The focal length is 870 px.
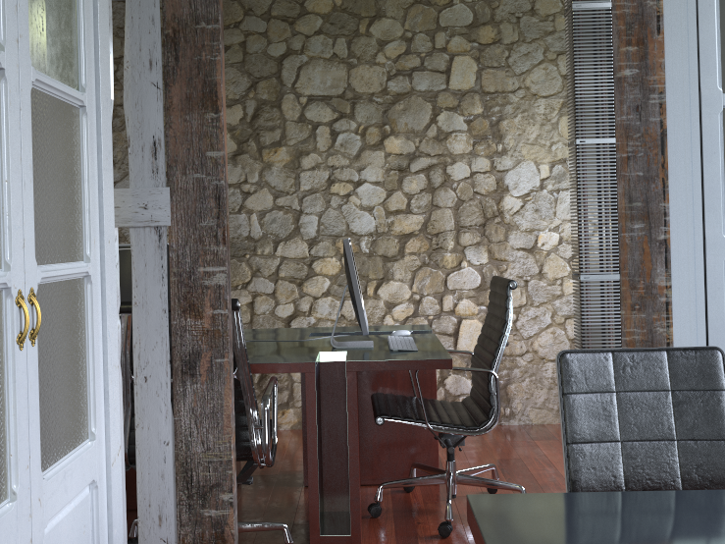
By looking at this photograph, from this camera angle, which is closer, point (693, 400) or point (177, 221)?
point (693, 400)

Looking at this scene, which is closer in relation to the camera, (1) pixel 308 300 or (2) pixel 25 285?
(2) pixel 25 285

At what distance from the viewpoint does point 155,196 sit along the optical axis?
104 inches

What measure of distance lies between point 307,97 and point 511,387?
2251mm

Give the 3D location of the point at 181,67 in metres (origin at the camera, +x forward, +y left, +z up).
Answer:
(2.64, 0.56, 0.63)

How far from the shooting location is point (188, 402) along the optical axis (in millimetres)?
2682

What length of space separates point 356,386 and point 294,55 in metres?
2.76

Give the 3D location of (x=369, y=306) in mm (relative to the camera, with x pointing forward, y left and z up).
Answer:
(5546, -43, -220)

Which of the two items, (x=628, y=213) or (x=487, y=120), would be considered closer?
(x=628, y=213)

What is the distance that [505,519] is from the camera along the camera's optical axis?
1755 mm

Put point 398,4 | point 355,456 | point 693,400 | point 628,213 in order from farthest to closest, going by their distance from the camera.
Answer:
point 398,4, point 355,456, point 628,213, point 693,400

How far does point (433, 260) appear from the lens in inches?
218

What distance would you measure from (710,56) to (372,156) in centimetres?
310

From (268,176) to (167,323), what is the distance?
9.65 ft

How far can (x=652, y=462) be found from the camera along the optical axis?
2.23 meters

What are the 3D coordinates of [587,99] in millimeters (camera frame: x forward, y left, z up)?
(2537, -656, 503)

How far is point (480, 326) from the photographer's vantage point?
5553 mm

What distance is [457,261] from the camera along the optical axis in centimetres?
553

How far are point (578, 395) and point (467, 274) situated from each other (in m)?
3.30

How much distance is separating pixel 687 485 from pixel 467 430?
4.81 feet

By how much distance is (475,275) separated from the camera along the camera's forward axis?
18.2 feet

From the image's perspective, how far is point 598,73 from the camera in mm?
2533

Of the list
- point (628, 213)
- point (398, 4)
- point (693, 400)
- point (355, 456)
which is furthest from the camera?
point (398, 4)
